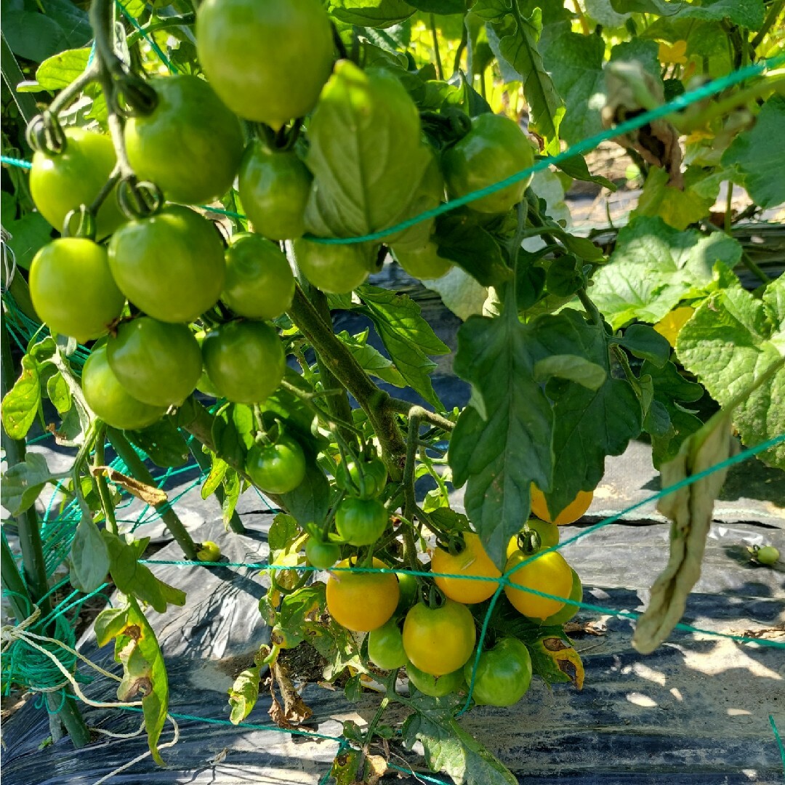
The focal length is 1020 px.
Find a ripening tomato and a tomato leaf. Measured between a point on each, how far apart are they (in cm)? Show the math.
Ripening tomato: at (184, 141), depth ≈ 26.7 cm
Tomato leaf: at (501, 429), depth ≈ 32.4 cm
Gap in the image plane ≈ 11.7 cm
Depth gap = 32.4 - 26.7 = 5.7 cm
Total distance = sqrt(gap in the image plane^2 + depth gap^2) = sqrt(11.7^2 + 5.7^2) = 13.0 cm
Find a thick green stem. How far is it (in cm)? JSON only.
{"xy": [352, 379], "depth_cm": 39.9}
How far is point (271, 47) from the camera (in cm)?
24.9
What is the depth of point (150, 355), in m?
0.28
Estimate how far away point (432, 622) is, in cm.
41.3
